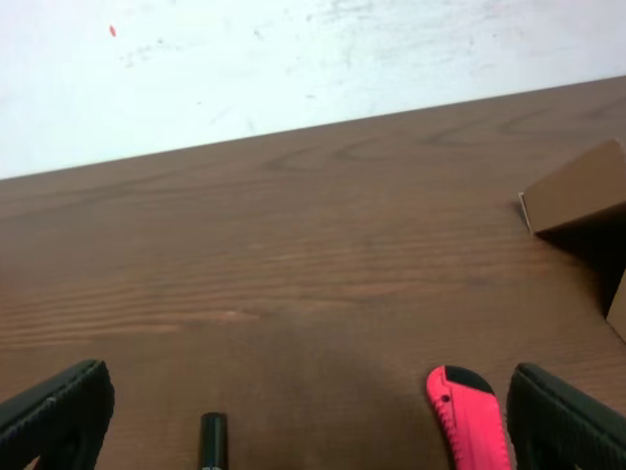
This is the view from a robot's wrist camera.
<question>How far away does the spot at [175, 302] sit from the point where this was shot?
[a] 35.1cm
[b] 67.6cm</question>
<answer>[a] 35.1cm</answer>
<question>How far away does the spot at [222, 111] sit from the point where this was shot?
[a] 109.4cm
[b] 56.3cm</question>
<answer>[b] 56.3cm</answer>
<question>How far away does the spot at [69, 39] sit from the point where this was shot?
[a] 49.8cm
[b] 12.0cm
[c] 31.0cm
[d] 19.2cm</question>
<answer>[a] 49.8cm</answer>
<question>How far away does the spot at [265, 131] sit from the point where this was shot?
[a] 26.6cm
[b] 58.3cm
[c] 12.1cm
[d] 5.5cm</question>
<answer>[b] 58.3cm</answer>
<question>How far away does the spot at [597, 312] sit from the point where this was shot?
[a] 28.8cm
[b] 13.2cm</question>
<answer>[a] 28.8cm</answer>
